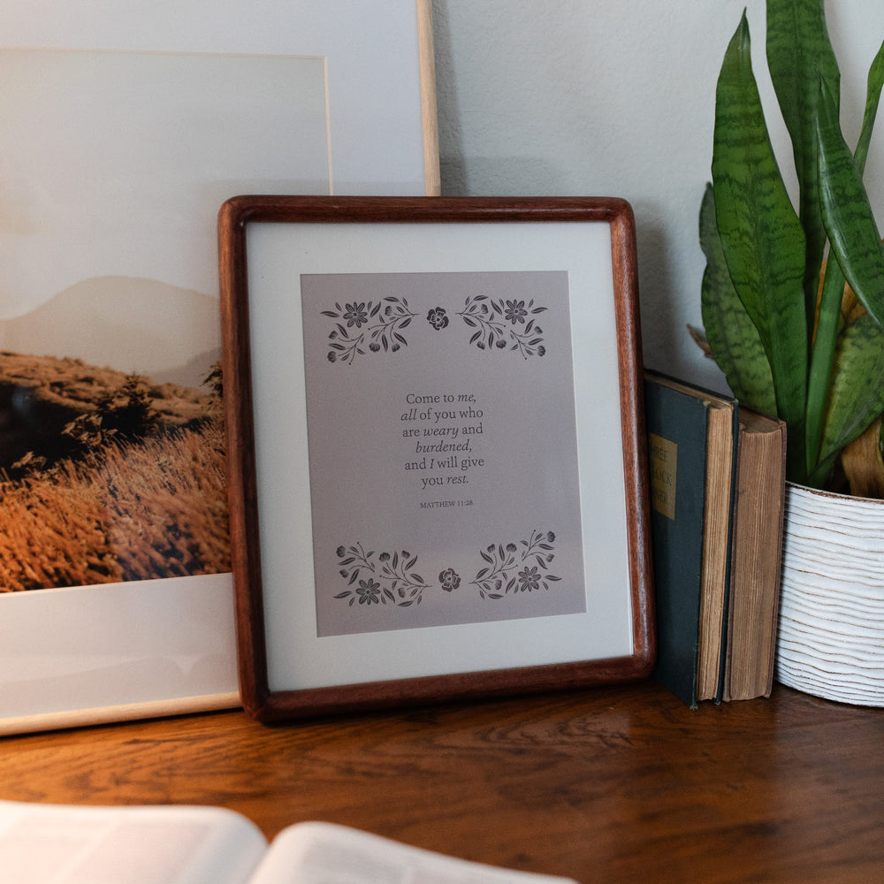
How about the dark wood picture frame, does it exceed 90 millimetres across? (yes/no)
Yes.

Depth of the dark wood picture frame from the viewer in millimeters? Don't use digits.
Six hundred eighty-three millimetres.

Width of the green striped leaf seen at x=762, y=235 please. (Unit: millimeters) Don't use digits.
Forty-five millimetres.

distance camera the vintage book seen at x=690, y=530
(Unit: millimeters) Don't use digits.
Seven hundred four millimetres.

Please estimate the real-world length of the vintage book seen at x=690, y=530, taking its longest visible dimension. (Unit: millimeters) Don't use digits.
One hundred eighty-three millimetres.

